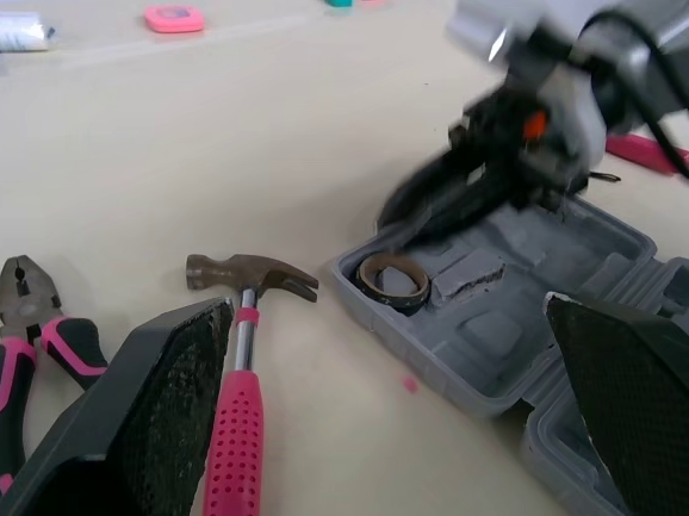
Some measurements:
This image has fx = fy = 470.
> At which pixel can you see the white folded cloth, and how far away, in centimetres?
Not in this picture
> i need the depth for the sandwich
Not in this picture
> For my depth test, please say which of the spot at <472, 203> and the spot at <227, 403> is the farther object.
The spot at <472, 203>
